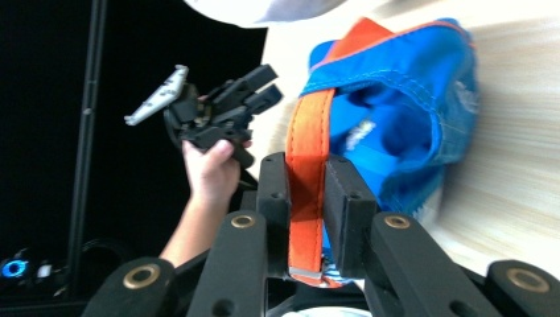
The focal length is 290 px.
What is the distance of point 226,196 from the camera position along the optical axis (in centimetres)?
41.3

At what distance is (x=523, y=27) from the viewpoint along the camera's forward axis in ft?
0.505

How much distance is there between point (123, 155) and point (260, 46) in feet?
2.340

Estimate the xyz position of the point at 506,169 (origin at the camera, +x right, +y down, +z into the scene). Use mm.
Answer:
(122, 6, 152)

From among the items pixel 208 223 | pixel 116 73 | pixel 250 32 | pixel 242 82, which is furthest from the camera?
pixel 250 32

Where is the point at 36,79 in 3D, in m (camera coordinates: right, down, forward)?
(-0.814, -0.262, 0.953)

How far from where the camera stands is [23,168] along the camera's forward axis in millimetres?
1011

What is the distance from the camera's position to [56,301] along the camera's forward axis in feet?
3.448

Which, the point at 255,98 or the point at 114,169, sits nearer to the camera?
the point at 255,98

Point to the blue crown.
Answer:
[410,99]

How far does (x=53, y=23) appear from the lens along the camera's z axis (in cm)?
92.7

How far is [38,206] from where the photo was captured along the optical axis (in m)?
1.064

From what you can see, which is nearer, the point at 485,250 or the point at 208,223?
the point at 485,250

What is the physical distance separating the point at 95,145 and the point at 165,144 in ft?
0.810

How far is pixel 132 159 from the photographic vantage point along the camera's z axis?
44.89 inches

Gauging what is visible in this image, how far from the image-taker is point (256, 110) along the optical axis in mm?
331

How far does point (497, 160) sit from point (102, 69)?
1177mm

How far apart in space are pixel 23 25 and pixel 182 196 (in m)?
0.790
